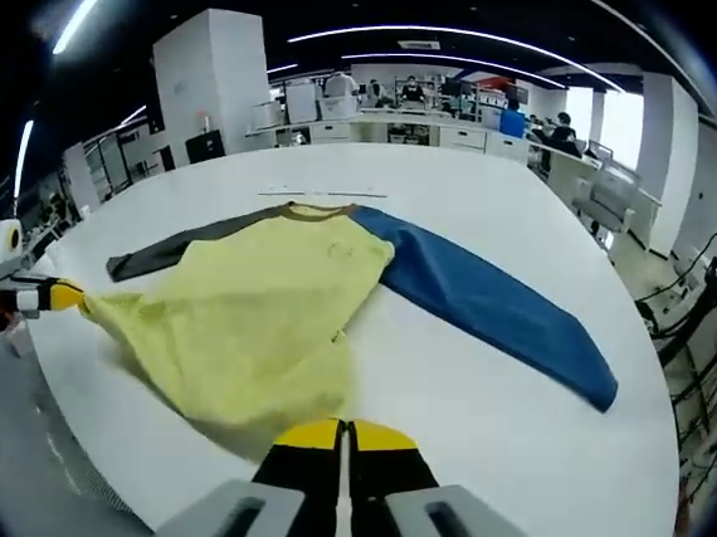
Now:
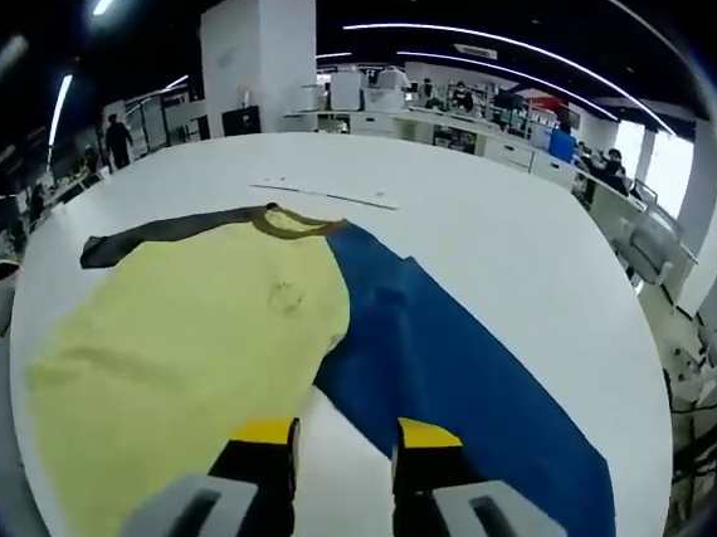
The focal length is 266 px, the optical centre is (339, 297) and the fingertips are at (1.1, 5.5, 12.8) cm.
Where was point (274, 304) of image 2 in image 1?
[334, 254]
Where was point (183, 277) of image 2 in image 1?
[244, 258]
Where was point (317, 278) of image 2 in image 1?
[358, 237]
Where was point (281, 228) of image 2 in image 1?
[308, 215]
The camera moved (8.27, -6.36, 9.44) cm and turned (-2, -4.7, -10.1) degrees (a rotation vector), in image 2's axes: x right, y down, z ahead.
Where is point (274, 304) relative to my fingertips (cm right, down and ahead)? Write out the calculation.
Match in image 1: (334, 254)
Lens distortion: small
Without the rotation = (334, 254) rotated by (2, 4.7, 10.1) degrees = (364, 246)
Disparity in x = 364 - 274 = 90 px
Pixels from centre = 364 - 339 = 25 px
Depth = (focal length * move right - pixels from centre * move ahead) / disparity = (266 * 8.27 - 25 * 9.44) / 90 = (2199.82 - 236) / 90 = 1963.82 / 90 = 21.8 cm
Right of the camera = (x - centre x) * depth / focal length = (274 - 339) * 21.8 / 266 = -5.3 cm
Down from the camera = (y - centre y) * depth / focal length = (304 - 297) * 21.8 / 266 = 0.6 cm
From the fingertips = (right, down, depth) - fingertips = (-5.3, 0.6, 21.8) - (1.1, 5.5, 12.8) = (-6.4, -4.9, 9.0) cm
Is that point where the fingertips would close? no
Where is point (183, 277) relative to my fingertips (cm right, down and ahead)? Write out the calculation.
Match in image 1: (244, 258)
Lens distortion: too large to triangulate
Depth by eye ≈ 25.5 cm
Right of the camera ≈ -17.1 cm
Down from the camera ≈ -2.2 cm
From the fingertips = (right, down, depth) - fingertips = (-17.1, -2.2, 25.5) - (1.1, 5.5, 12.8) = (-18.2, -7.7, 12.7) cm
Is that point where the fingertips would close? no
